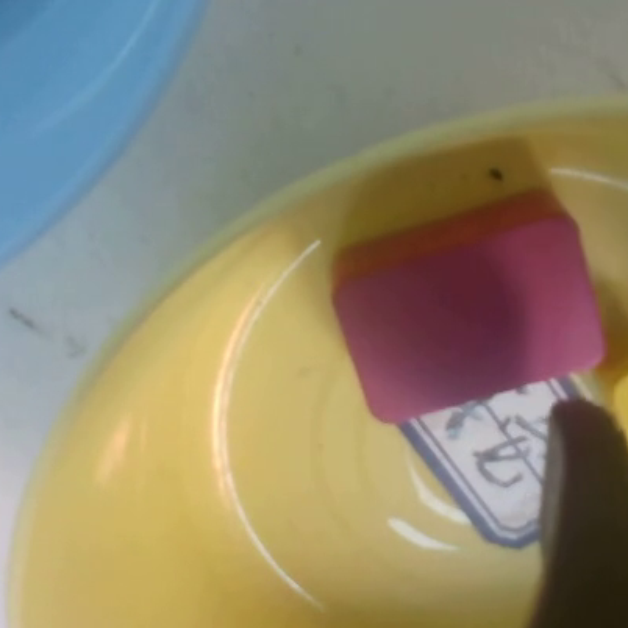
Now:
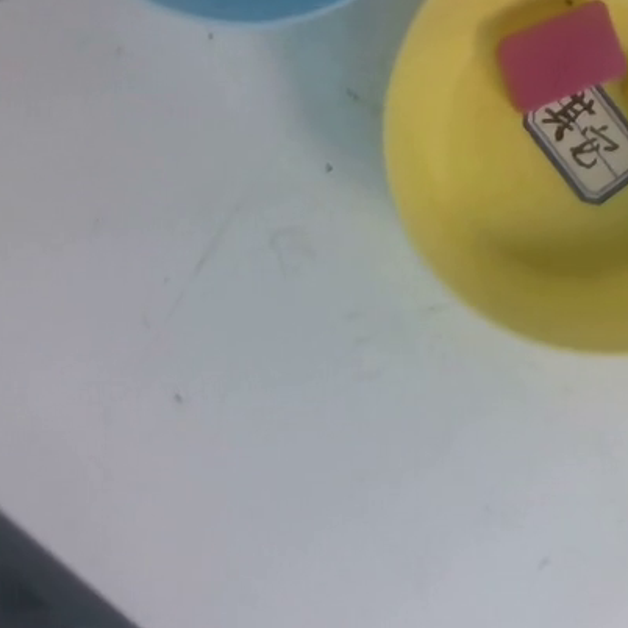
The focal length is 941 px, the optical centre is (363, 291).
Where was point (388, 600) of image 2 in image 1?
out of view
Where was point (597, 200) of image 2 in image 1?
[517, 542]
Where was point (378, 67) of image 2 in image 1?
[79, 269]
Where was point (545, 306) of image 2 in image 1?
out of view
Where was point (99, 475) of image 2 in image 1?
out of view
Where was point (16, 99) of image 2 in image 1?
out of view
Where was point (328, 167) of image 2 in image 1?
out of view
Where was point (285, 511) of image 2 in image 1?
out of view
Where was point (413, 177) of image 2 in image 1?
[125, 592]
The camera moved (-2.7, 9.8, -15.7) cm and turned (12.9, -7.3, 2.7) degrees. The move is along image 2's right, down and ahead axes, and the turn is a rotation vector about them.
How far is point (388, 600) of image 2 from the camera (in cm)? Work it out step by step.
In image 1: out of view, so can't triangulate
Depth by eye ≈ 31.7 cm
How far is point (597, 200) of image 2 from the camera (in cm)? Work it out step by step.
In image 1: (517, 542)
Lens distortion: small
With the camera's turn undone = (517, 542) rotated by (-12.9, 7.3, -2.7) degrees = (683, 789)
Shift in y = 789 - 200 = 589 px
Pixels from centre = 789 - 291 = 498 px
Depth = (focal length · move down - pixels from centre · move ahead) / shift = (941 · 9.8 - 498 · (-15.7)) / 589 = (9221.8 - (-7818.6)) / 589 = 17040.4 / 589 = 28.9 cm
